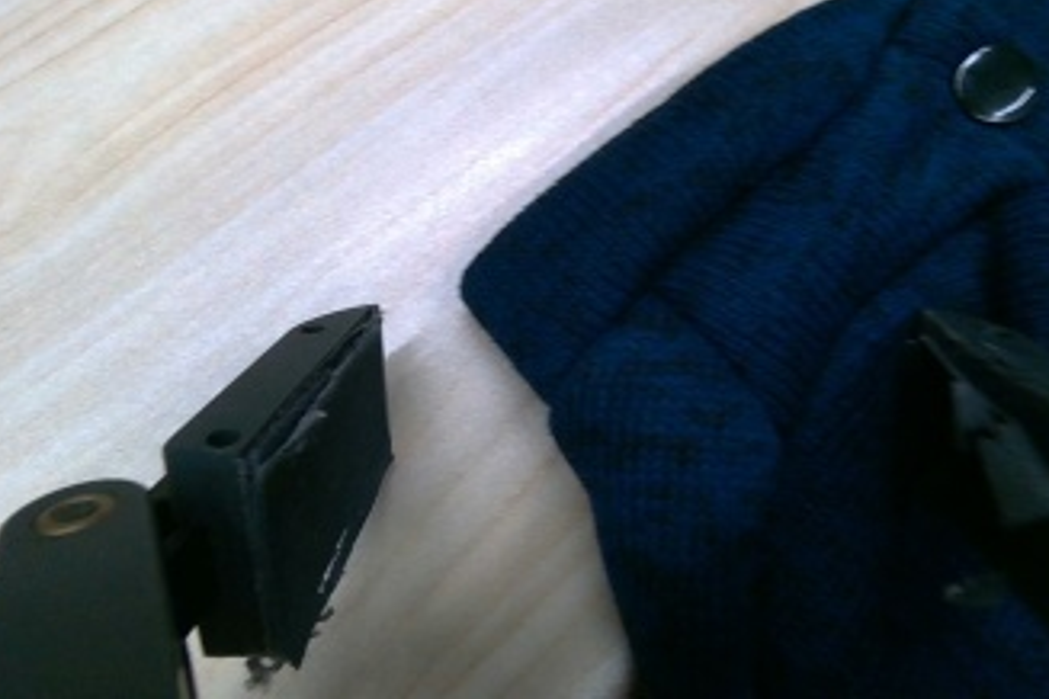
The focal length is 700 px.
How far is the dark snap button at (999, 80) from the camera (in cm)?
10.0
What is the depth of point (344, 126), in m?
0.116
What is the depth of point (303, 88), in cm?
11.7
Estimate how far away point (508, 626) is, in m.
0.099
